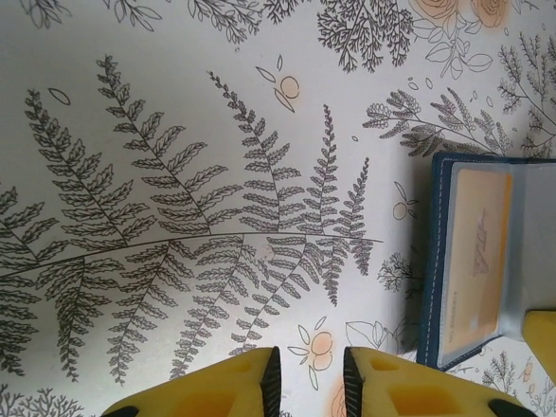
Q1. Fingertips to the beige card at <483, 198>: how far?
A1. 5.0 in

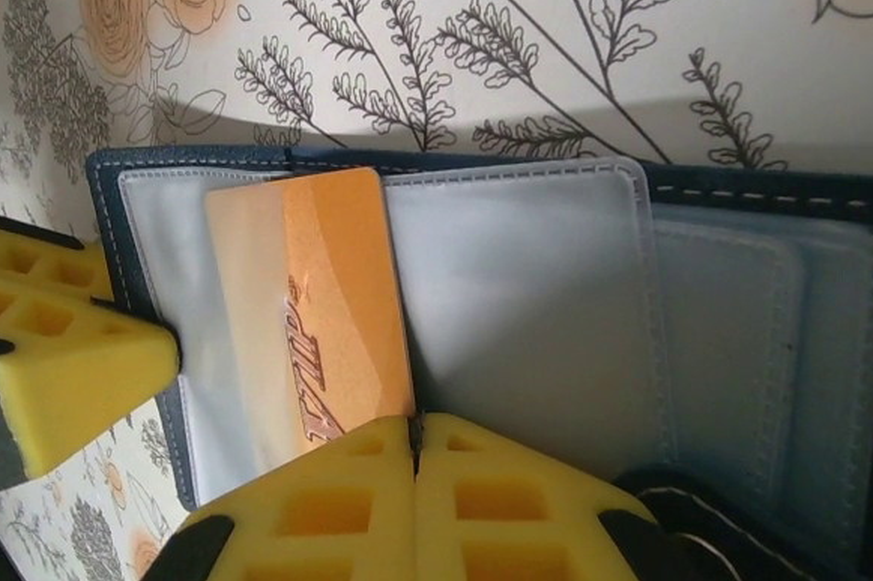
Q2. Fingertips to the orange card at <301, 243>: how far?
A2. 1.5 in

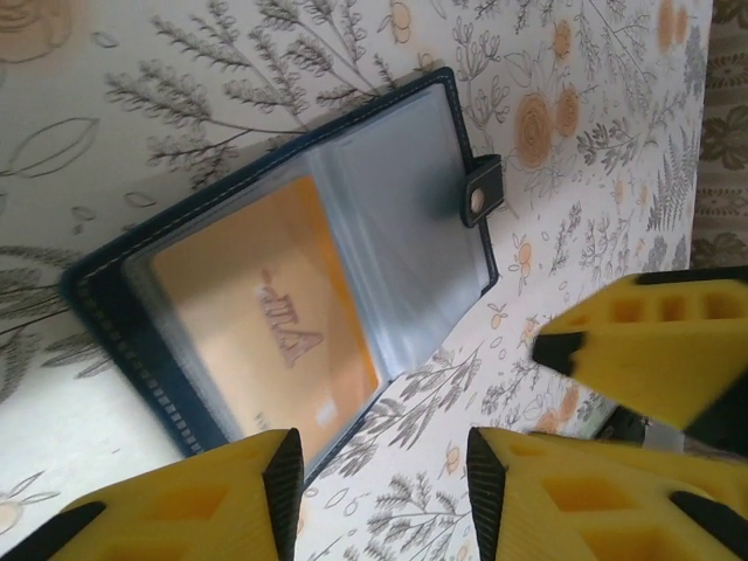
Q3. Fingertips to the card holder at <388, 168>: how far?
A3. 4.0 in

